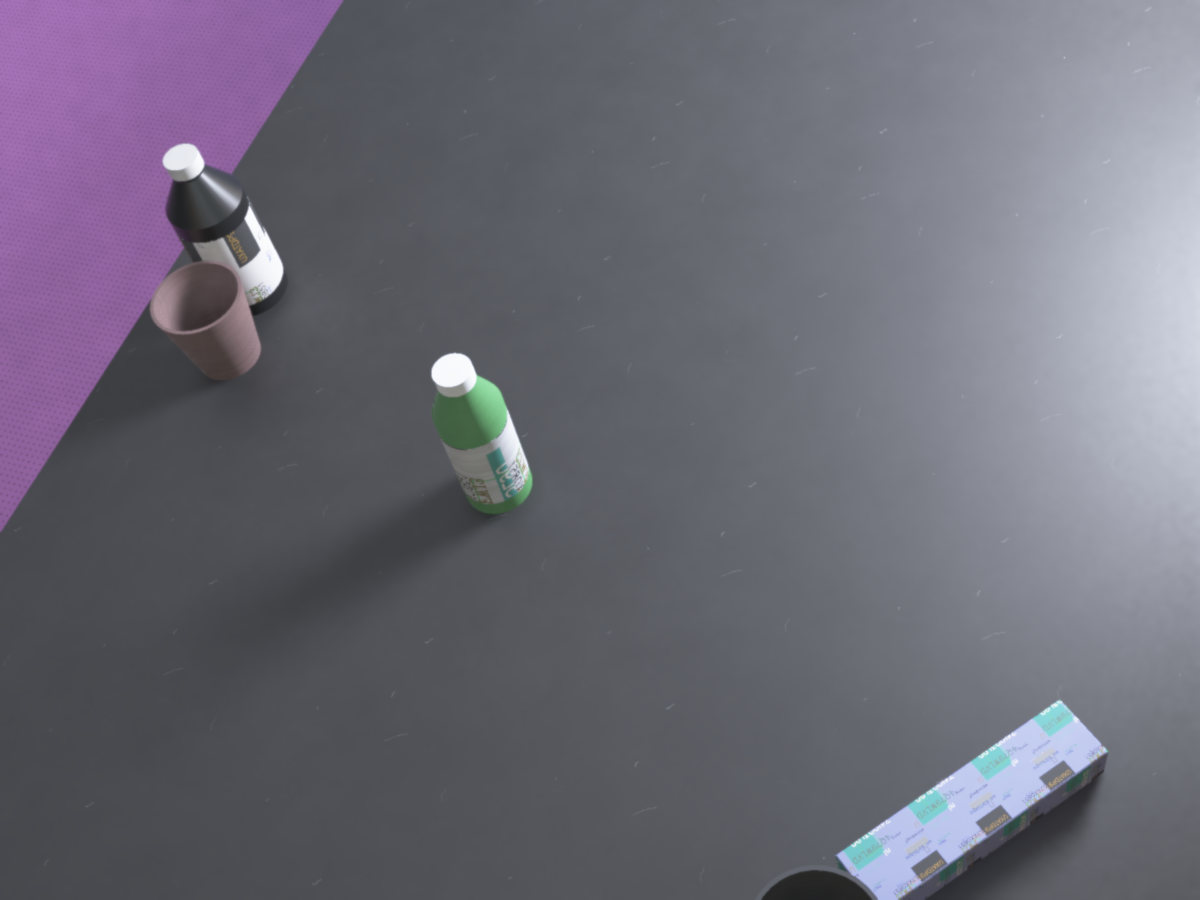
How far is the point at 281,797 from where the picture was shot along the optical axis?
1.138 metres

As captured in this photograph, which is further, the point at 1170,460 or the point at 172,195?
the point at 172,195

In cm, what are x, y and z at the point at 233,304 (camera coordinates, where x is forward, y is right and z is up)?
(131.5, -30.8, 12.2)

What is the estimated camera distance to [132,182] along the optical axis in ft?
8.199

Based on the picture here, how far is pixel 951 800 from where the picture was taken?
3.334ft

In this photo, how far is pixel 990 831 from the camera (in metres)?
1.000

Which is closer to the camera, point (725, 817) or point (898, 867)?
point (898, 867)

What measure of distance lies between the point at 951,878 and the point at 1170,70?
77.4cm

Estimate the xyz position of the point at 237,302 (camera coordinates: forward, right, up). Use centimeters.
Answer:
(131.6, -30.5, 12.4)

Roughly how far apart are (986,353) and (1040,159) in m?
0.218

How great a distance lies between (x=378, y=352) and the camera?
4.476 feet

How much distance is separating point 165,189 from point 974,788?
1.843m

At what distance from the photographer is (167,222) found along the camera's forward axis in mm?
2432

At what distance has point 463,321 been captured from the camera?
136.8 centimetres

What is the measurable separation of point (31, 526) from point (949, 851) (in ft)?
2.617

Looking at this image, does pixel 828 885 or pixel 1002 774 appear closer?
pixel 828 885

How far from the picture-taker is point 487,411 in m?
1.158

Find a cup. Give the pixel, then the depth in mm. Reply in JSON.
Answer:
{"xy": [202, 306], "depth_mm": 1379}
